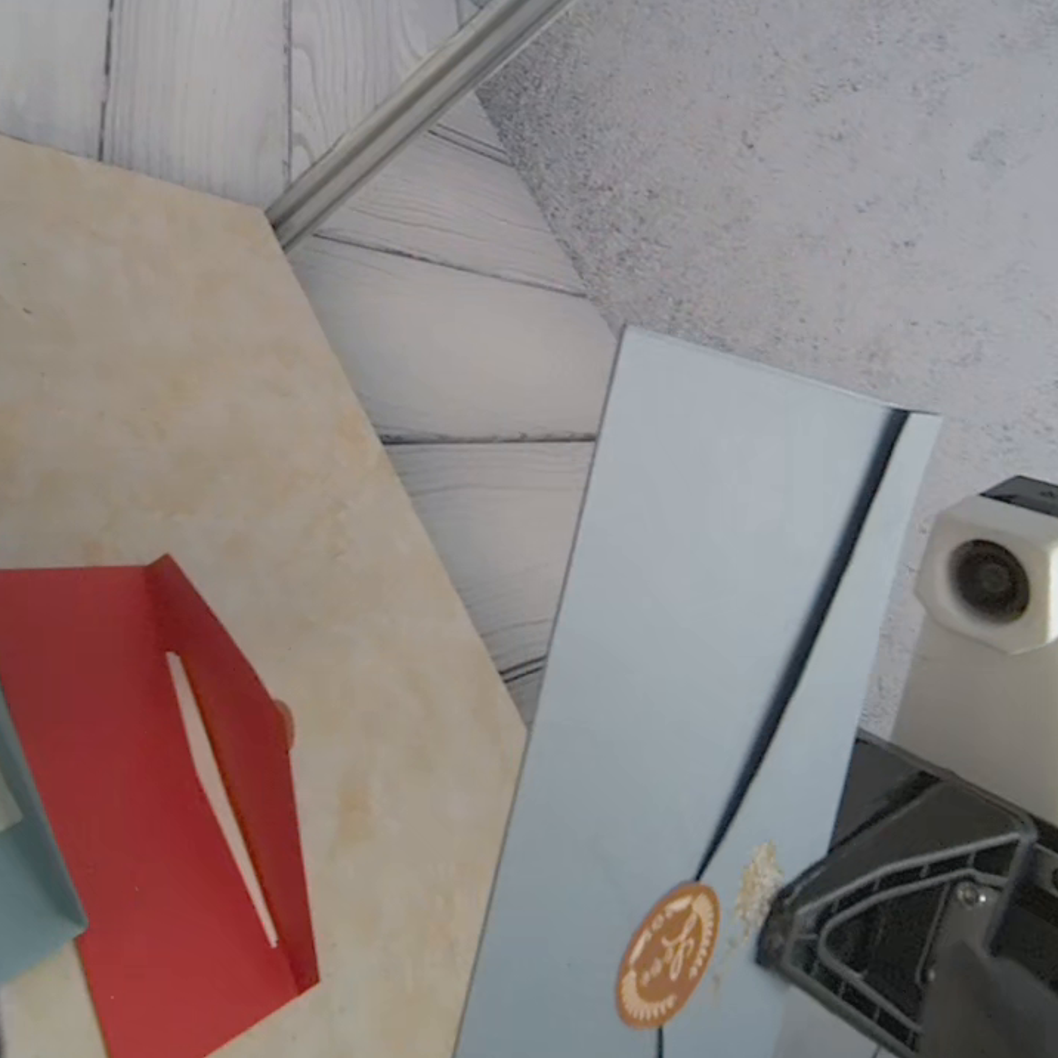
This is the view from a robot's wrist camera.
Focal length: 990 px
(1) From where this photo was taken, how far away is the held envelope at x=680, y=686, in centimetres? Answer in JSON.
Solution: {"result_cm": 17.7}
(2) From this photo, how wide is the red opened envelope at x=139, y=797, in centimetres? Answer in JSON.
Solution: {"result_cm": 11.1}
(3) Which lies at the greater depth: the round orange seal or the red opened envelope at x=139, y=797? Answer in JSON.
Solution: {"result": "red opened envelope"}
